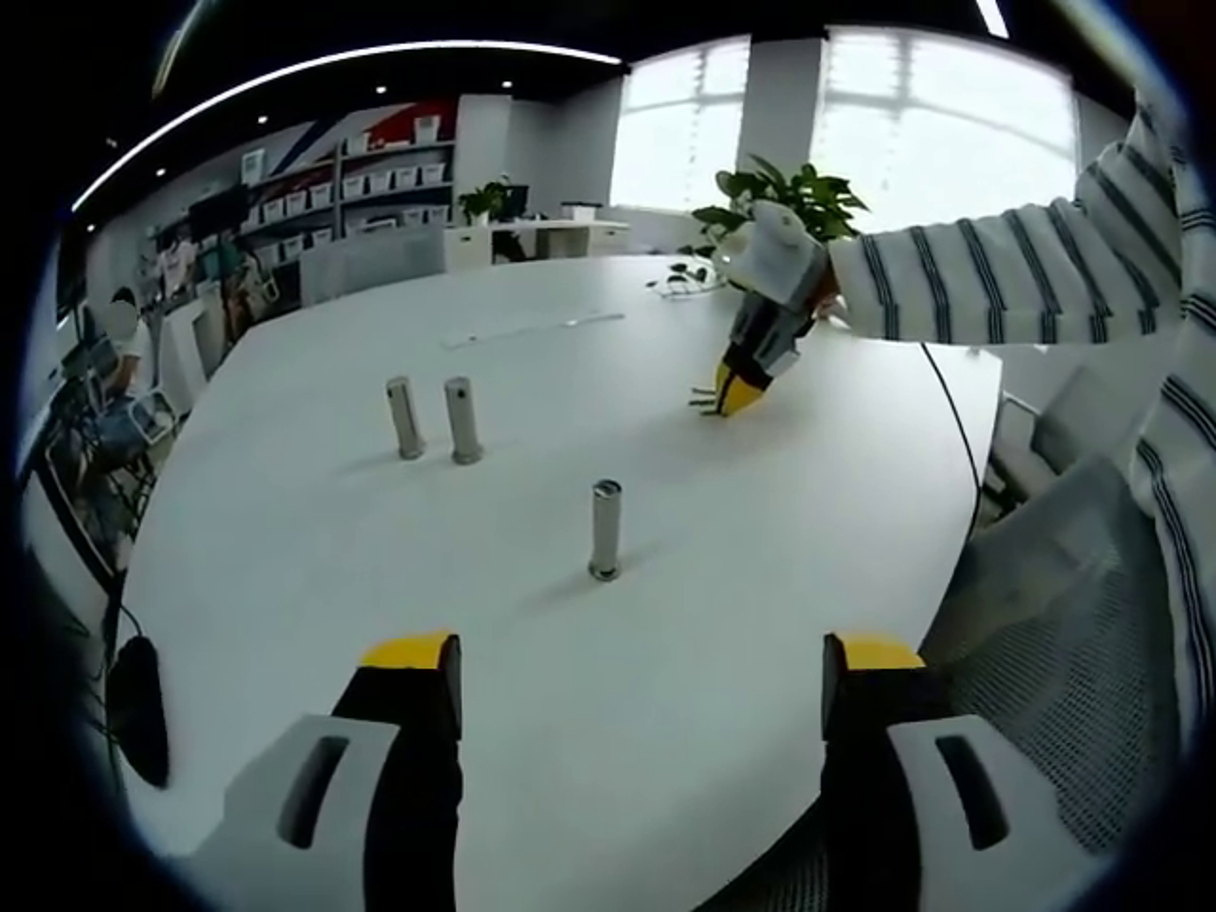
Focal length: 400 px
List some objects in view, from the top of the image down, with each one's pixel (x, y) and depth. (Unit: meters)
1. white storage bin: [405, 177]; 3.185 m
2. white storage bin: [352, 187]; 2.840 m
3. green potted plant: [483, 204]; 2.534 m
4. green potted plant: [825, 206]; 0.671 m
5. silver metal cylinder: [411, 443]; 0.286 m
6. silver metal cylinder: [468, 449]; 0.289 m
7. silver metal cylinder: [603, 563]; 0.218 m
8. white desk: [641, 589]; 0.221 m

